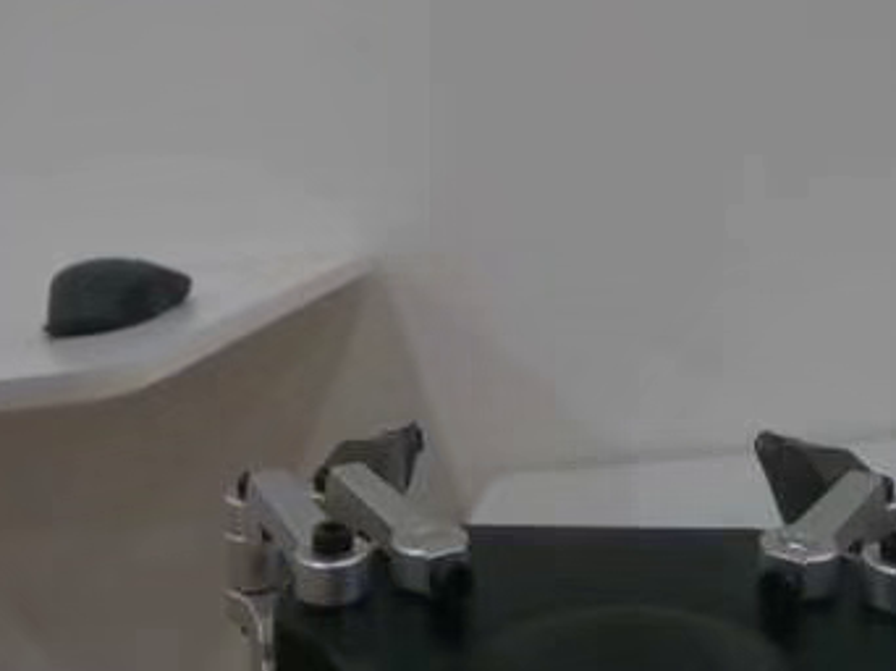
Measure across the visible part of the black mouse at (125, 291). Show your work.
Physical span ~ 8.3 cm
Endpoints: (52, 302), (189, 283)
Span in pixels = sqrt((189 - 52)**2 + (302 - 283)**2) = 138 px
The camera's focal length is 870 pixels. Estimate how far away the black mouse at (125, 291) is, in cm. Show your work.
Depth = focal length * physical span / span in pixels = 870 * 8.3 / 138 = 52.3 cm
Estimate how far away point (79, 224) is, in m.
0.750
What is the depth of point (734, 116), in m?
0.677
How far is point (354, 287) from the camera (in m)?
0.736
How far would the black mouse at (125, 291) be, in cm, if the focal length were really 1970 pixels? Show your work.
Depth = focal length * physical span / span in pixels = 1970 * 8.3 / 138 = 118.5 cm
